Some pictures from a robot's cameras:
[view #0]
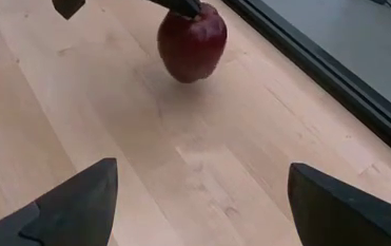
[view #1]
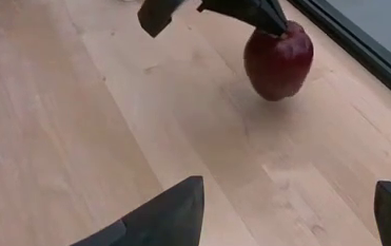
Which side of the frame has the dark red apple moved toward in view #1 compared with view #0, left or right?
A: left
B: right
B
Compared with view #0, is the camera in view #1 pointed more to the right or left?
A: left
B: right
A
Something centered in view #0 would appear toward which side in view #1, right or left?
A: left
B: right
B
